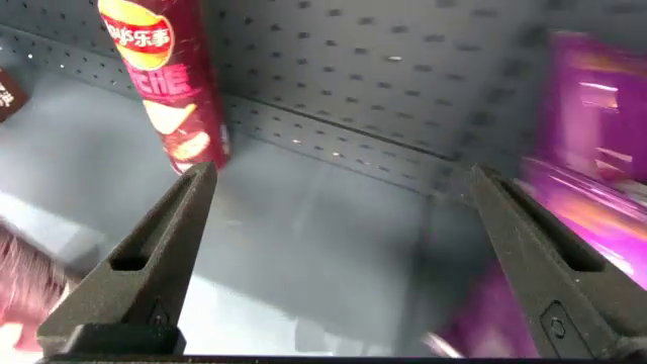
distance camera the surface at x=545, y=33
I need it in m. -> Approximately 0.198 m
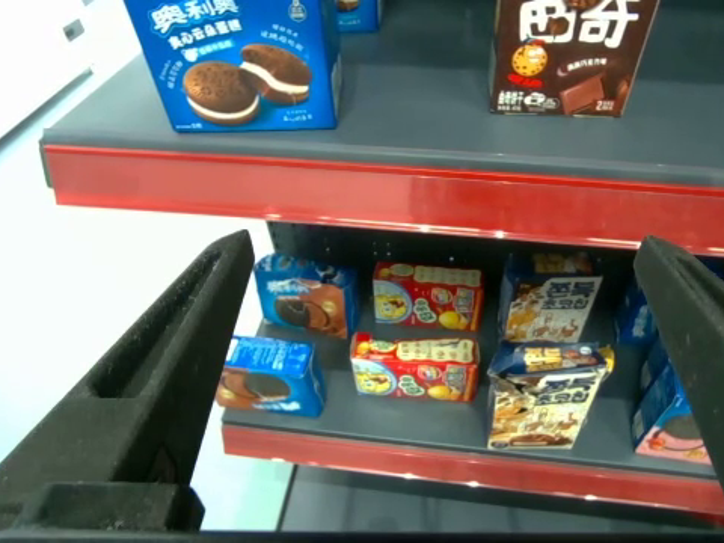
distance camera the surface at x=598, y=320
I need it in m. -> Approximately 0.698 m
